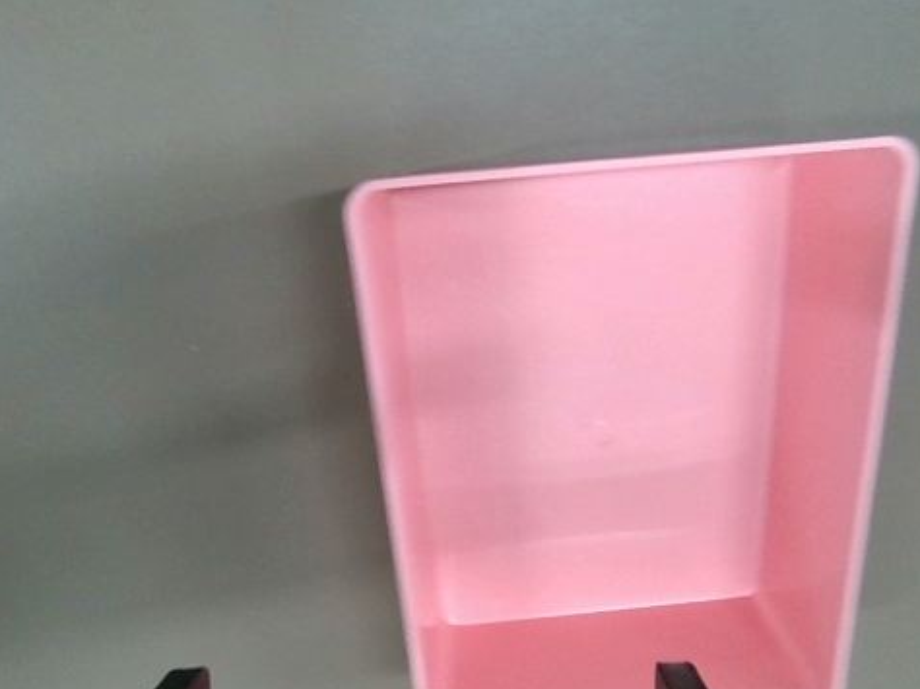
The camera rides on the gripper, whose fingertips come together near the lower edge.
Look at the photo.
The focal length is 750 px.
- the pink bin seen at (631, 356) lateral offset from the fingertips: right: 10.1 cm
- gripper advance to level with the pink bin seen at (631, 356): 29.0 cm
